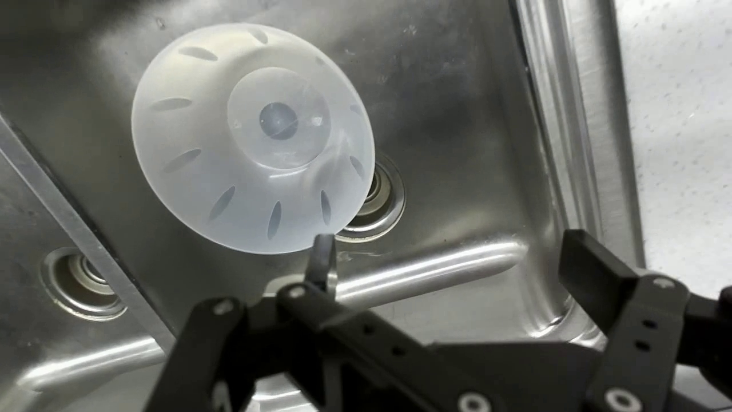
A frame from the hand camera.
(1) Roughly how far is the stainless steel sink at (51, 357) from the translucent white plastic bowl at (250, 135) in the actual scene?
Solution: 488mm.
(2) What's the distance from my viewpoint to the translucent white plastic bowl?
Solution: 427mm.
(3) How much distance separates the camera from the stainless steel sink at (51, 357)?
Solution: 610mm.
